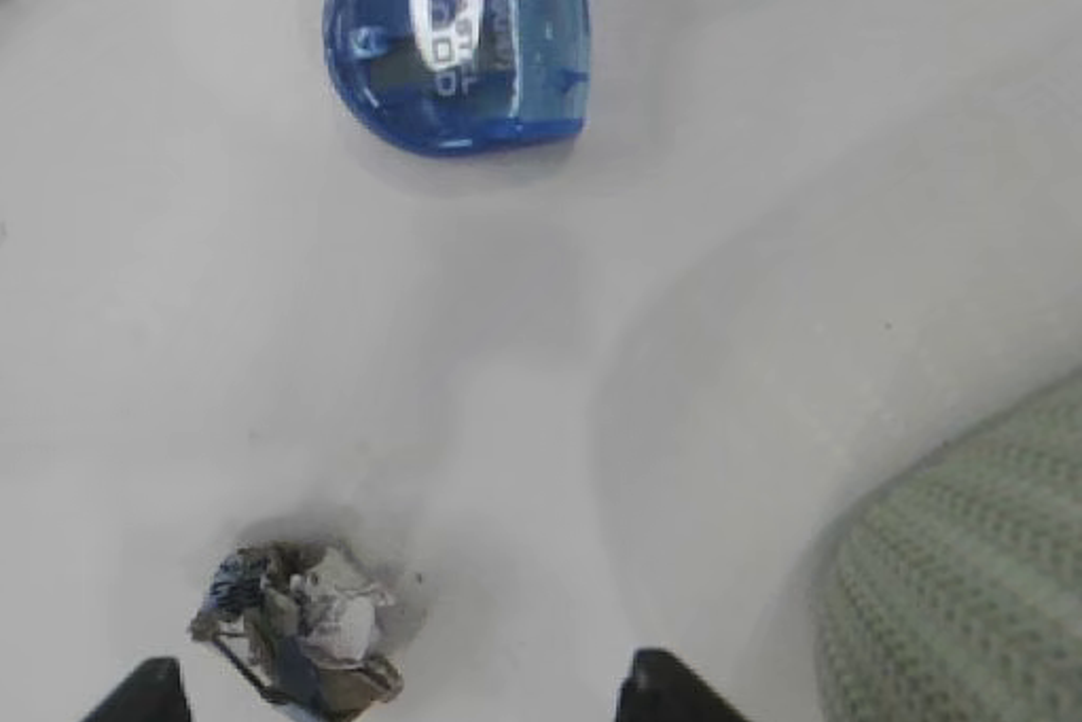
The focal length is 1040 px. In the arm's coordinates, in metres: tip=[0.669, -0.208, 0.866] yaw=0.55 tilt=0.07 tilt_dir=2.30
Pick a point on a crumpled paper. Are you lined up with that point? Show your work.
Crumpled paper: at (303, 636)
Going straight down, the gripper lands at: (395, 462)
Error right in the image ≈ -0.016 m
Error up in the image ≈ -0.024 m
Image right, in the arm's axes = (cos(yaw), sin(yaw)) = (cos(0.55), sin(0.55)) = (0.853, 0.523)
Image up, in the arm's axes = (-sin(yaw), cos(yaw)) = (-0.523, 0.853)
Move = error right * image right + error up * image up = -0.016 * (0.853, 0.523) + (-0.024) * (-0.523, 0.853) = (-0.001, -0.029) m
New position = tip + move = (0.669, -0.208) + (-0.001, -0.029) = (0.668, -0.237) m
Distance to move = sqrt((-0.001)^2 + (-0.029)^2) = 0.029 m
Lined up (within 0.02 m)? 0.029 >= 0.02, so no
